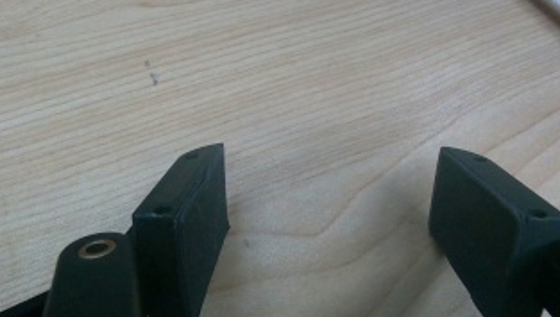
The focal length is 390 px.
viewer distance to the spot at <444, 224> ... 9 centimetres
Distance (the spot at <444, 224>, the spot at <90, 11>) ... 14 centimetres
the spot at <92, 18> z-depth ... 15 centimetres
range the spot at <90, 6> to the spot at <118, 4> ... 1 centimetre
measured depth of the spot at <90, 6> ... 15 centimetres
